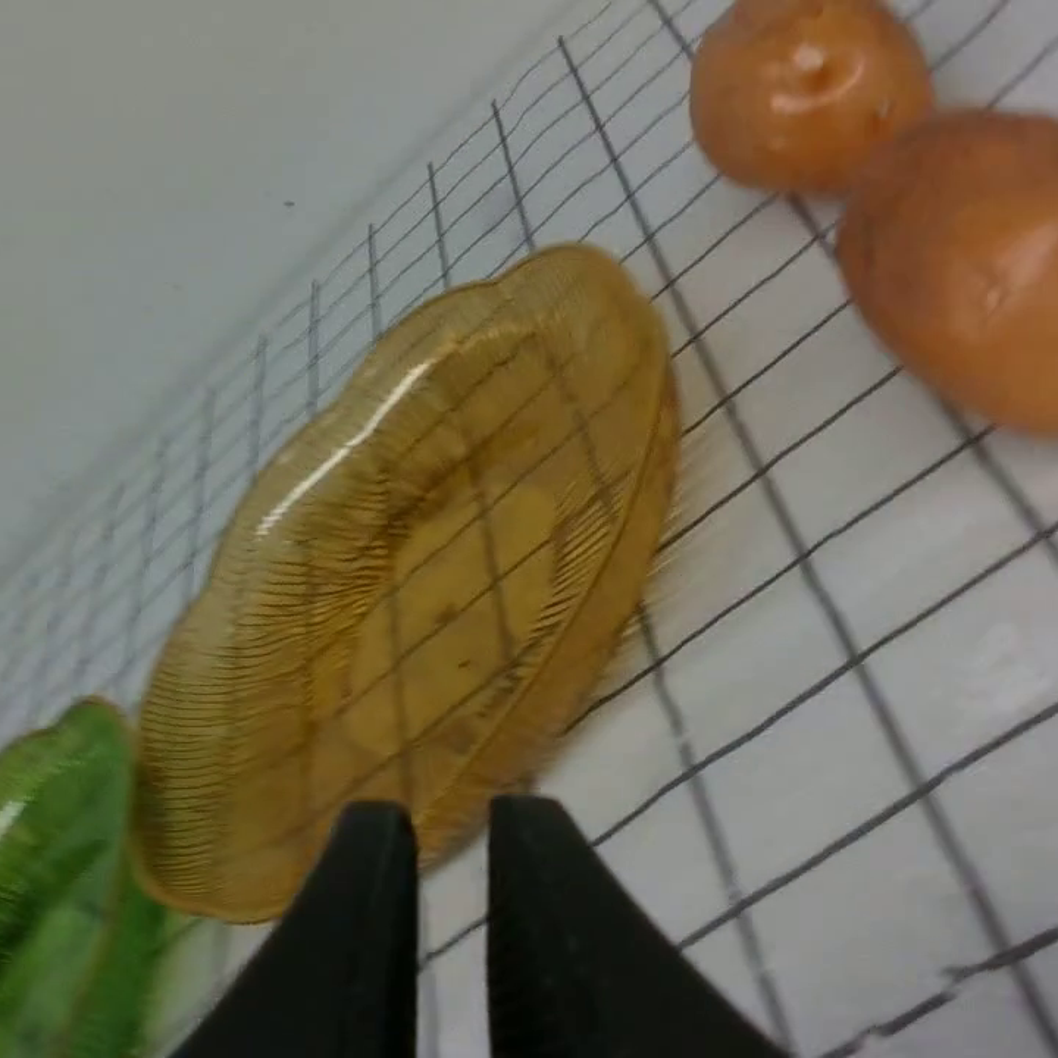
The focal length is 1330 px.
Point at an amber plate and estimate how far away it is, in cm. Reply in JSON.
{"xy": [393, 641], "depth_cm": 47.0}
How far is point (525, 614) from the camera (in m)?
0.41
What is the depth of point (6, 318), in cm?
82.0
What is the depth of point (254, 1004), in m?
0.08
